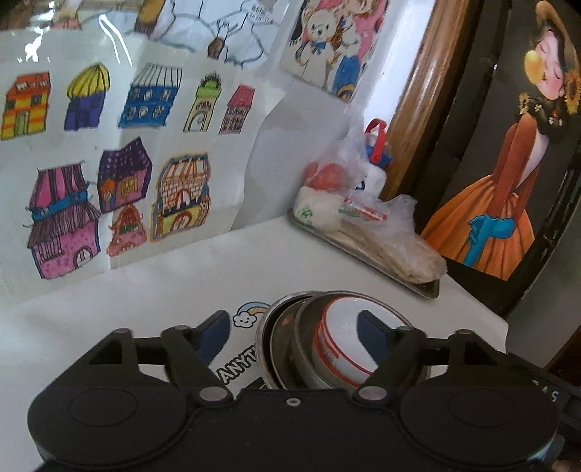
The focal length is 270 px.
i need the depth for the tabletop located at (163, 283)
roughly 262 mm

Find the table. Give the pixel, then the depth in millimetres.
(145, 290), 243 mm

